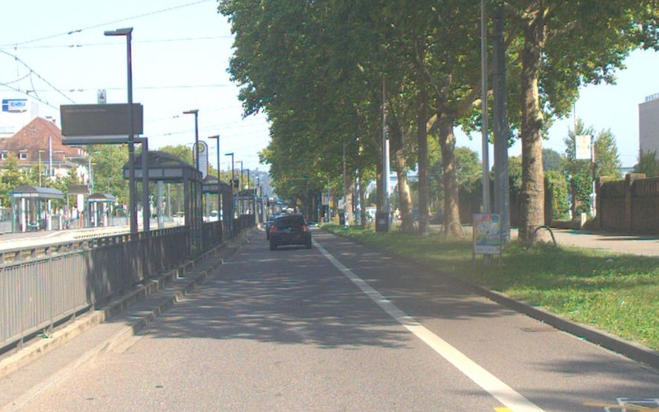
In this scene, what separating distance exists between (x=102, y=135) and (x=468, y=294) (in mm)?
8221

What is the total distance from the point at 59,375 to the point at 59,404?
3.69ft

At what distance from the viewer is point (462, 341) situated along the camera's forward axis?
13.3 m

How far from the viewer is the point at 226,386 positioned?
10.1 metres

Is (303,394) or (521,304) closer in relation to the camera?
(303,394)

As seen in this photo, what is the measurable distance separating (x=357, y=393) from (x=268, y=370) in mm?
1700

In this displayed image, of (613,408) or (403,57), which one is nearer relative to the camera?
(613,408)

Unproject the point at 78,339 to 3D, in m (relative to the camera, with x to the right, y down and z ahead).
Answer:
(-3.00, 1.51, 13.25)

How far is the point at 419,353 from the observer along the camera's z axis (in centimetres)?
1234

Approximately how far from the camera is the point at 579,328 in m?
14.1

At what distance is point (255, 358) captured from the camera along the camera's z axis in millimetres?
11979

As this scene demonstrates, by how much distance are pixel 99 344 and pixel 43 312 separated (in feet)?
3.42

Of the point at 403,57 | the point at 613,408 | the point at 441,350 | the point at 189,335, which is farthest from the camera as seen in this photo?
the point at 403,57

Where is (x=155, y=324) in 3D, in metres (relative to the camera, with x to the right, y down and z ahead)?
(-2.59, 1.68, 16.55)

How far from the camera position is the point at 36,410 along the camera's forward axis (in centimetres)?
865

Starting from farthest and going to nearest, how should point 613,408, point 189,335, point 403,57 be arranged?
point 403,57 > point 189,335 > point 613,408

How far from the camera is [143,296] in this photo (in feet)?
63.1

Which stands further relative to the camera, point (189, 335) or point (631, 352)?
point (189, 335)

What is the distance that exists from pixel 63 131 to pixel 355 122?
2091 inches

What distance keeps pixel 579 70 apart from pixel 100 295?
122 ft

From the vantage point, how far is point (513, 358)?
11907mm

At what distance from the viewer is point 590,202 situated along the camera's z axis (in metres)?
59.2

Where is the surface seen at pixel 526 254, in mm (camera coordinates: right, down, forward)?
(5322, 1259, 30173)
